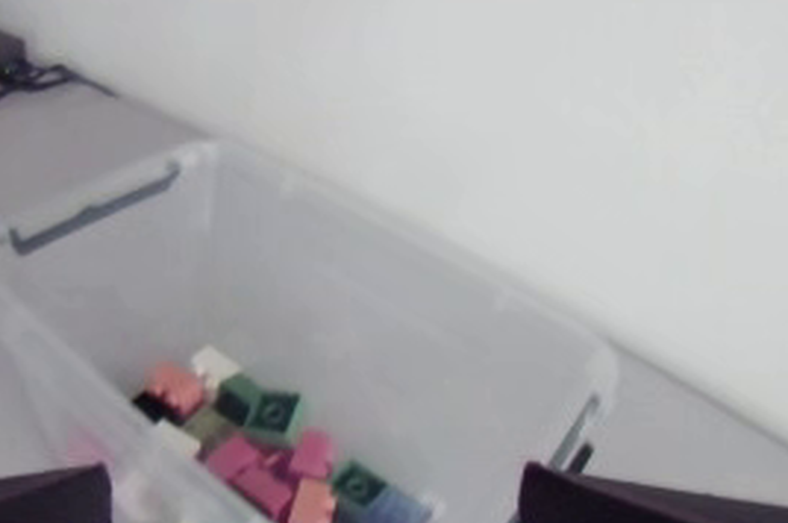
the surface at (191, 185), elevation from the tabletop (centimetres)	15.7
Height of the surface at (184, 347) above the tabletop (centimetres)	3.5
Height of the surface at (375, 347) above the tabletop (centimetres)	10.8
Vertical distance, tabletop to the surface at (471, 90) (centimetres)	16.7
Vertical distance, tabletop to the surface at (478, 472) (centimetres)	7.0
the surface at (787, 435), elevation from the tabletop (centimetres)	0.0
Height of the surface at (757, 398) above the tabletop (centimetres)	1.6
